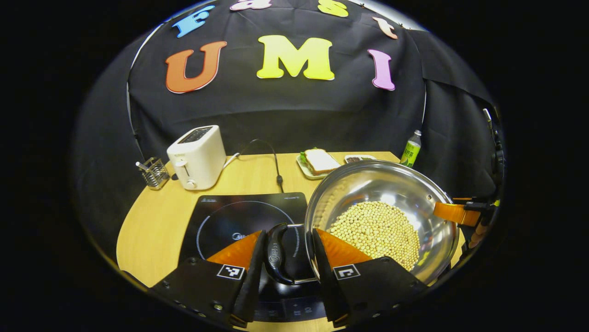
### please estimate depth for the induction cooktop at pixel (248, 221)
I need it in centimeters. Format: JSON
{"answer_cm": 26.1}

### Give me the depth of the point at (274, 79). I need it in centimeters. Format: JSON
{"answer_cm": 51.0}

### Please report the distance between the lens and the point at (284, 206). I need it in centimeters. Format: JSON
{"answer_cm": 30.3}

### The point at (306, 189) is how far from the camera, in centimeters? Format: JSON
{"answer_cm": 41.8}

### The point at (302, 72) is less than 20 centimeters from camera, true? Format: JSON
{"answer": false}

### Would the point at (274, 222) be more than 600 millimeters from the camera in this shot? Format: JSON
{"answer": false}

